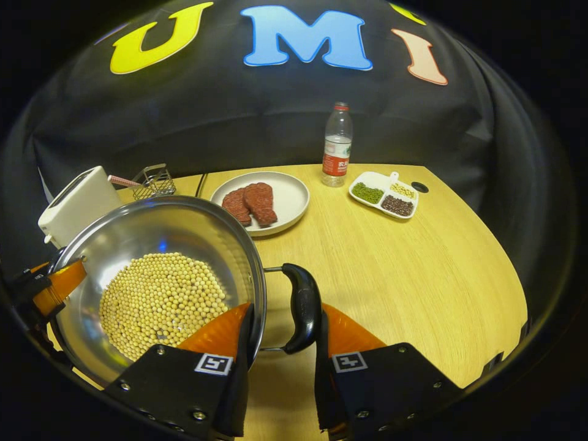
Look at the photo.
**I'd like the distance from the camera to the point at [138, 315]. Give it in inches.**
5.9 inches

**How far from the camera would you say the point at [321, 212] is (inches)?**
16.0 inches

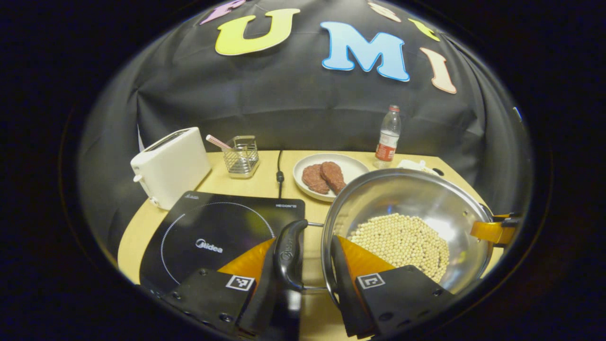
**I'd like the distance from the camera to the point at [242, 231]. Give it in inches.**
7.8 inches

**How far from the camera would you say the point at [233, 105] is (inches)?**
17.4 inches

